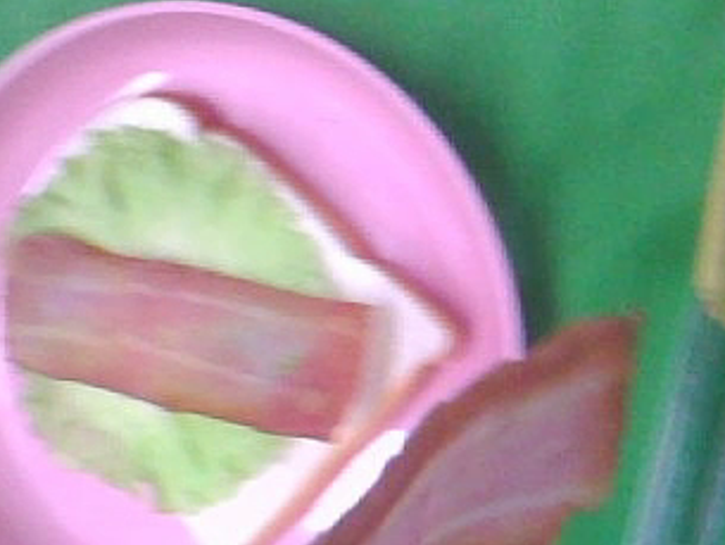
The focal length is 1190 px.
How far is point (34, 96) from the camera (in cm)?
38.0
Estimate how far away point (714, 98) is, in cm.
33.1
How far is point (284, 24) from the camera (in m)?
0.34
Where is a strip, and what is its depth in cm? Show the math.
Location: (174, 334)
Opposite edges: (166, 409), (198, 269)
Apparent span = √((198 − 166)² + (409 − 269)²) = 144 px
True span ≈ 4.3 cm
Depth = focal length × true span ÷ apparent span = 1190 × 4.3 ÷ 144 = 35.5 cm
